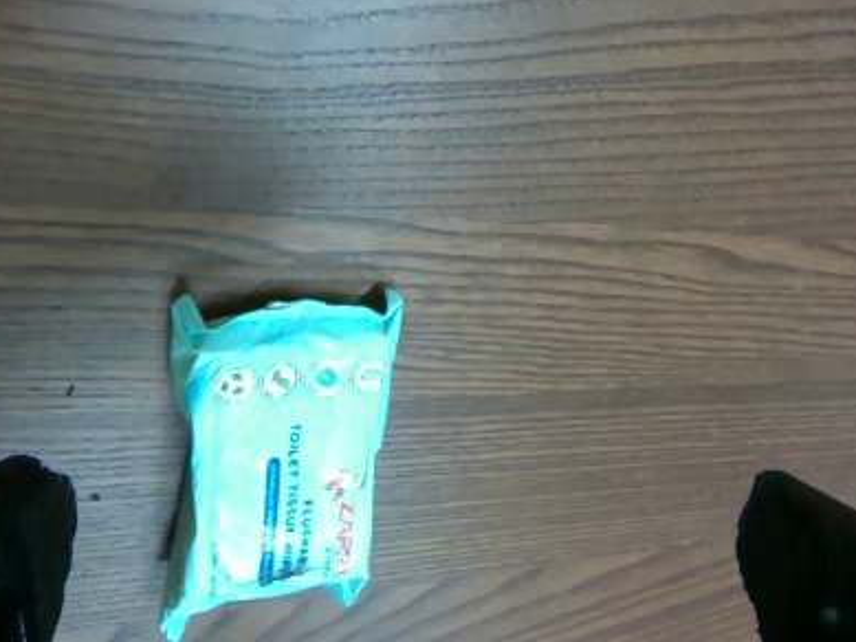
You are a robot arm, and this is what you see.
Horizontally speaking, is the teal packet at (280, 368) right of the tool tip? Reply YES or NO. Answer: NO
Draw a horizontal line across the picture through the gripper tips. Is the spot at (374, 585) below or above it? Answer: The spot at (374, 585) appears below the gripper tips in the picture.
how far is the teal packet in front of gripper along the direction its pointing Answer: In the pointing direction, the distance still to close between the jaws and the teal packet is 12.0 centimetres.
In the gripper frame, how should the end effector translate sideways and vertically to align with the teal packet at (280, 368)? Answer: The in-plane displacement from the gripper axis to the teal packet at (280, 368) amounts to 3.8 centimetres to the left and 6.4 centimetres down.
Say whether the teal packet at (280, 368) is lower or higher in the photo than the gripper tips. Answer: The teal packet at (280, 368) is higher in the photo.
